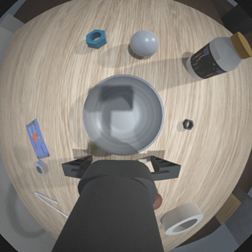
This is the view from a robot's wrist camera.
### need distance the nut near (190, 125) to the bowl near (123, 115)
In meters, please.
0.112 meters.

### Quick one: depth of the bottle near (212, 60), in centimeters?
7.7 centimeters.

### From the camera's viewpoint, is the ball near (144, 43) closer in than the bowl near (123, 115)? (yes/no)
Yes.

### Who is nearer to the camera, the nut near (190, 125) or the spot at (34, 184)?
The nut near (190, 125).

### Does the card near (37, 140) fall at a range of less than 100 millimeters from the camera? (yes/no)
No.

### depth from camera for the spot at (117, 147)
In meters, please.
0.144 meters.

